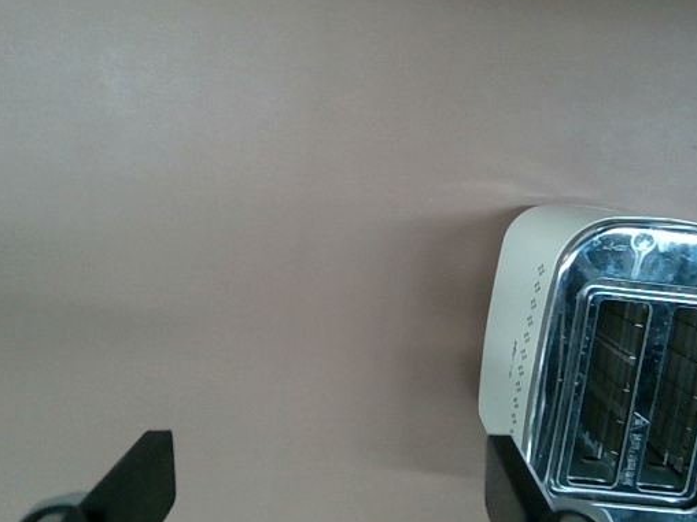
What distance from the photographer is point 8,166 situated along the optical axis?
1.749ft

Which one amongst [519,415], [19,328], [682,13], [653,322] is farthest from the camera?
[19,328]

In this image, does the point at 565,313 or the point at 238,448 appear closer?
the point at 565,313

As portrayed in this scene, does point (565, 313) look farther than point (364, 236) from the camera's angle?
No

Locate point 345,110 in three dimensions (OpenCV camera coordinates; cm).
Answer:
(-0.3, -14.6, 51.2)

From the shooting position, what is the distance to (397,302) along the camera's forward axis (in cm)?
54.1

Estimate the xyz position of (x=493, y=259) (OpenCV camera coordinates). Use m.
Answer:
(0.146, -0.001, 0.530)

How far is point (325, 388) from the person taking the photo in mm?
559

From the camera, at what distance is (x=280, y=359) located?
1.823 feet

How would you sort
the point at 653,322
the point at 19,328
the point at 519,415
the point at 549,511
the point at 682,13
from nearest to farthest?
the point at 549,511 < the point at 653,322 < the point at 519,415 < the point at 682,13 < the point at 19,328

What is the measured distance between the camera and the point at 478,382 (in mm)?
552

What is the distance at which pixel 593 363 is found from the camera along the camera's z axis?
40.9cm

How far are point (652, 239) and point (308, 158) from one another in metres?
0.312

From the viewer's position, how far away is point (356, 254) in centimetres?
53.4

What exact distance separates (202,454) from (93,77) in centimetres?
39.9

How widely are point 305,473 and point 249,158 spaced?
338mm

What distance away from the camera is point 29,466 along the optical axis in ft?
1.918

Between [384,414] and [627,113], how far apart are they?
39.0 centimetres

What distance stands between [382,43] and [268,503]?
1.620ft

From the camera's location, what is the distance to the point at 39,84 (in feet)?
1.702

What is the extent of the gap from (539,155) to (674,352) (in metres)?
0.218

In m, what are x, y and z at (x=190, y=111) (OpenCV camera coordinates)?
(-0.153, -0.145, 0.518)

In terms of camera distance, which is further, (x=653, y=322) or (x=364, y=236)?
(x=364, y=236)
